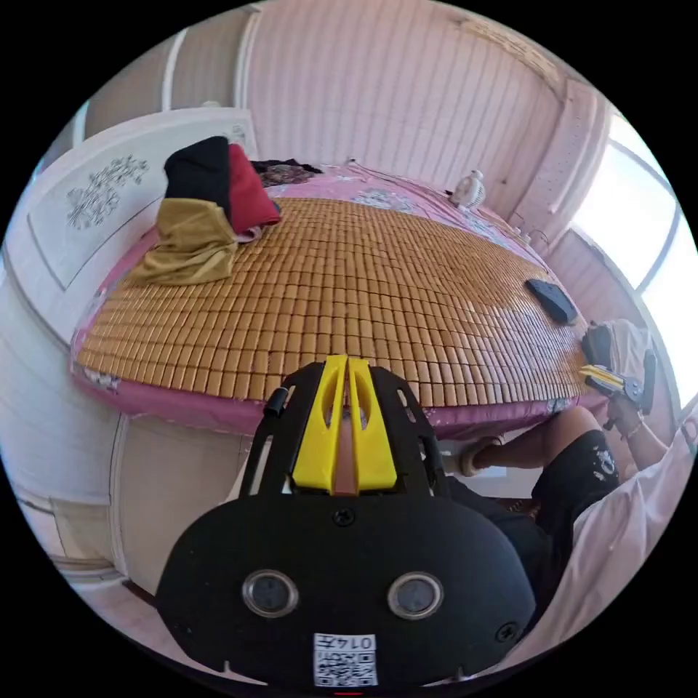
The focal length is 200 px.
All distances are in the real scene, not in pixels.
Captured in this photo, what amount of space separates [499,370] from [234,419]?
0.512 metres

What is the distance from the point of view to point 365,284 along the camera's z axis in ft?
1.375

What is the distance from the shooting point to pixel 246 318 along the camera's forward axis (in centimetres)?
32.9

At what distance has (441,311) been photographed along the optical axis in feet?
1.387

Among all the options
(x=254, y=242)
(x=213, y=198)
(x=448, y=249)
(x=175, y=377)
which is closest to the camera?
(x=175, y=377)

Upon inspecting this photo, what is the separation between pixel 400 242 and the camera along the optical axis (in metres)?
0.572

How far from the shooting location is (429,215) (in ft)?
2.632

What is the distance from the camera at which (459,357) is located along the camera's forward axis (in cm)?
36.2

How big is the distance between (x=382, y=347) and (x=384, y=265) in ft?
0.839

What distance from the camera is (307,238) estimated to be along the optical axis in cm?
49.4

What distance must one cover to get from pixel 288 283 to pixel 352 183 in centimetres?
101.2

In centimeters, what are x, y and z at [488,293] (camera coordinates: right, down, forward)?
(40.9, -18.7, 51.7)

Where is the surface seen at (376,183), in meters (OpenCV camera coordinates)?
(0.159, -1.087, 1.017)

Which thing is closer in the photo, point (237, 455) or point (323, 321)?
point (323, 321)

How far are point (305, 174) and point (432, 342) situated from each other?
1176 mm

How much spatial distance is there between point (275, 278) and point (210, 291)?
145mm

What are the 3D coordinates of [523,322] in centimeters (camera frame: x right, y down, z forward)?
(52.0, -10.1, 48.4)

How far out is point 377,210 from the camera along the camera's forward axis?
712 millimetres

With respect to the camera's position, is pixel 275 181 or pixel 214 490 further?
pixel 275 181

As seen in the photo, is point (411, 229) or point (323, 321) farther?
point (411, 229)

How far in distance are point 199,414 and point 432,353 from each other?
16.73 inches

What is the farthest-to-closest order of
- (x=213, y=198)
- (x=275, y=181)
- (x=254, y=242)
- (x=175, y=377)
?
(x=275, y=181) → (x=254, y=242) → (x=213, y=198) → (x=175, y=377)

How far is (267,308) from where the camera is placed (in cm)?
34.7
